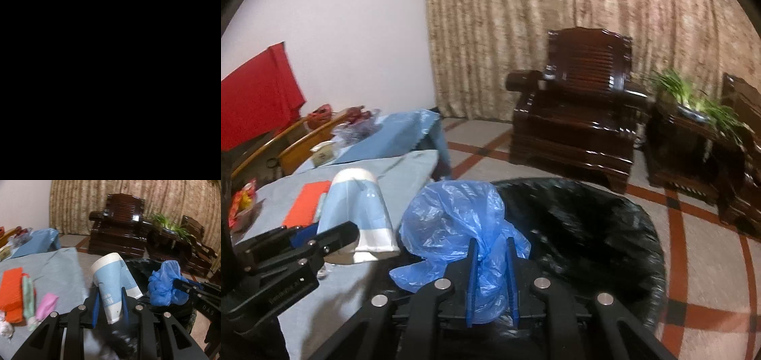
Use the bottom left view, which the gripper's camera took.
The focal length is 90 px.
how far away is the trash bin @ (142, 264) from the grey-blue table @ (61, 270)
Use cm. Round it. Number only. 31
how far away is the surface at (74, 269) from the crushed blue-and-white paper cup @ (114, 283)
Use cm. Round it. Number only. 24
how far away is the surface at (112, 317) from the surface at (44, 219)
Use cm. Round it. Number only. 264
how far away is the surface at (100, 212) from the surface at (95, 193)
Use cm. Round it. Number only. 94
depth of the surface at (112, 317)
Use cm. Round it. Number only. 9
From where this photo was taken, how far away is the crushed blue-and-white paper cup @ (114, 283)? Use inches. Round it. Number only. 4
